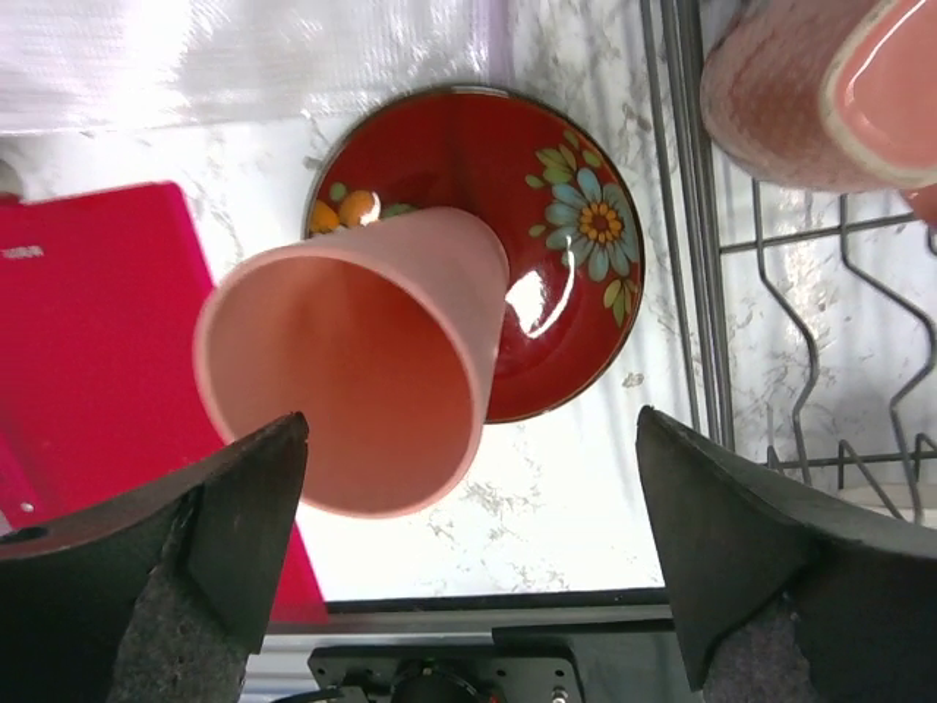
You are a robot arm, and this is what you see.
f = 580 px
Q: Would the dark red flowered plate located at (571, 279) need to move right or left in this photo to end up aligned with the gripper?
Options: left | right
A: left
Q: Pretend the robot grabs the dark red flowered plate located at (571, 279) and brings it to the salmon-pink tumbler located at (352, 381). Does the gripper carry it left or right in the frame?
Options: right | left
A: left
